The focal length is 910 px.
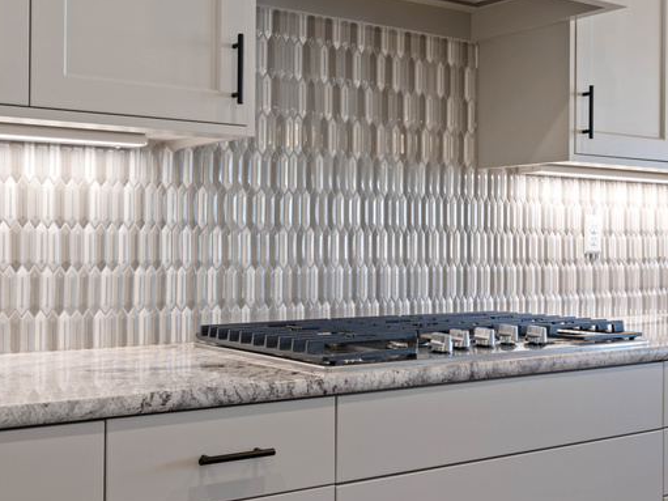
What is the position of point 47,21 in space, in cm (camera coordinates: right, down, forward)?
(-52, -41, 166)

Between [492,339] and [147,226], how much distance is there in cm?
84

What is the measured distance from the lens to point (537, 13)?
2418 mm

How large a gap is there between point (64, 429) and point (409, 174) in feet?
4.69

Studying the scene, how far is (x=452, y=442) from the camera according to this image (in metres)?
1.78

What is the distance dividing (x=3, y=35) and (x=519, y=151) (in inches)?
57.2

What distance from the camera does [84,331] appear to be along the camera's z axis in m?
2.05

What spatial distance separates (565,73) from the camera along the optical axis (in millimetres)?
2413

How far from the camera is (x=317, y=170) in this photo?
7.90 feet

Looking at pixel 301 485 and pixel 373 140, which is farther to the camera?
pixel 373 140

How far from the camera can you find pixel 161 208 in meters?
2.15

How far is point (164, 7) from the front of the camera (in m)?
1.78

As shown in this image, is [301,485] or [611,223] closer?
[301,485]

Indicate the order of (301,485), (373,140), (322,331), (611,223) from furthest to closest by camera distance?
(611,223), (373,140), (322,331), (301,485)

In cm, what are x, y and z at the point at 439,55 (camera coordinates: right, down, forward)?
(31, -57, 265)

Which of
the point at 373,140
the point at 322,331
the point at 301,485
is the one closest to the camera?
the point at 301,485

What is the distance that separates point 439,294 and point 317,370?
39.5 inches

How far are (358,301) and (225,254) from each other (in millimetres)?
423

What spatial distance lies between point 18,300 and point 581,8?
59.9 inches

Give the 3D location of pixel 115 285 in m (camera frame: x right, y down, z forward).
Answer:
(-0.50, 0.08, 2.09)

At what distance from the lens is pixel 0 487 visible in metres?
1.33

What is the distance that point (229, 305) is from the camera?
2.26m
